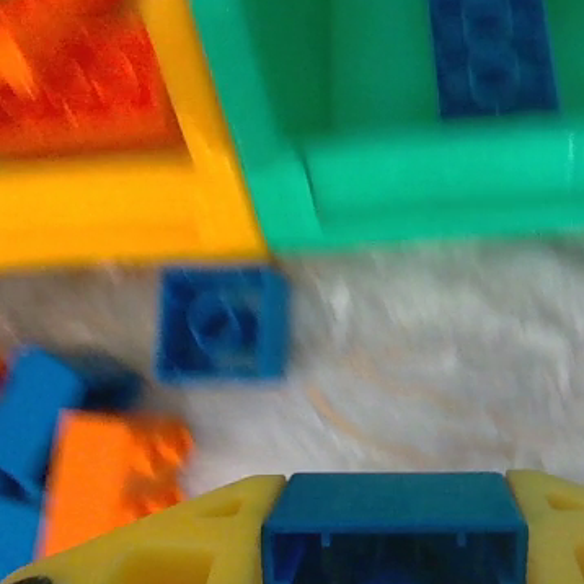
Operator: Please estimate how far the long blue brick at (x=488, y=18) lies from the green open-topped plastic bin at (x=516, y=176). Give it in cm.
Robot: 5.2
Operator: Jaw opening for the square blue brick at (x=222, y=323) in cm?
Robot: 3.6
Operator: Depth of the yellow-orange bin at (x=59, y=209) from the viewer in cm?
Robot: 16.3
